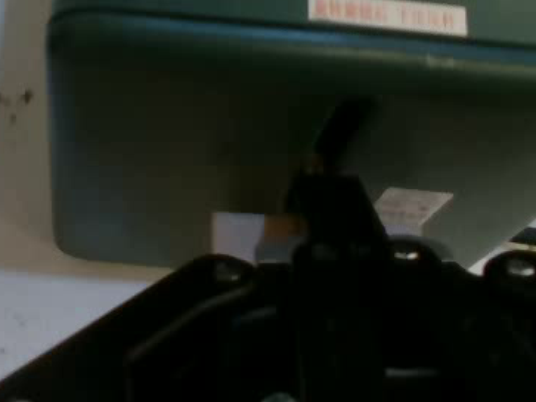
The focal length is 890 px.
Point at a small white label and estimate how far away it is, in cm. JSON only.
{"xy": [424, 18], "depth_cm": 17.2}
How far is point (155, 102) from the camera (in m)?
0.18
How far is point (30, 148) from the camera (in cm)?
31.9
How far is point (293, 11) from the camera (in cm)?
17.1
